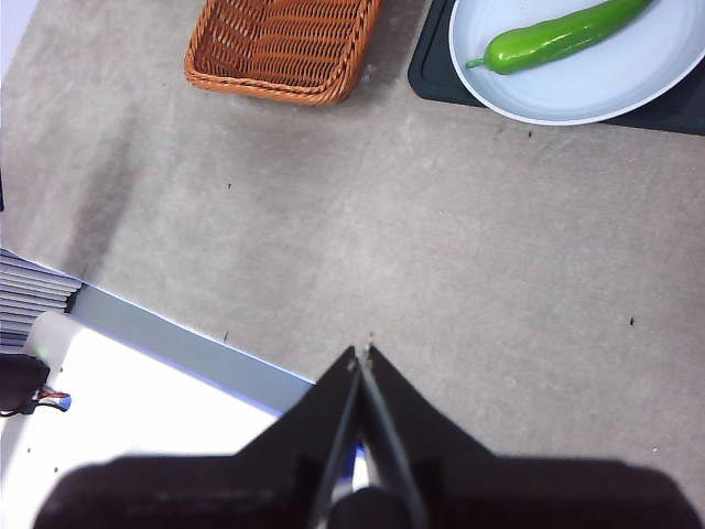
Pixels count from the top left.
Give me the depth of the spot at (83, 282). A rough figure will do.
Answer: approx. 579 millimetres
The spot at (305, 489) or the spot at (394, 342), which one's closer?
Answer: the spot at (305, 489)
The spot at (588, 431) is how far from the camera? A rough figure will do.
Answer: approx. 345 millimetres
depth from camera for the spot at (344, 27)
A rough figure will do.
Answer: approx. 494 millimetres
Tell me how far into the scene the spot at (391, 313) sits, measured from the camera. A rough figure will do.
Answer: approx. 421 millimetres
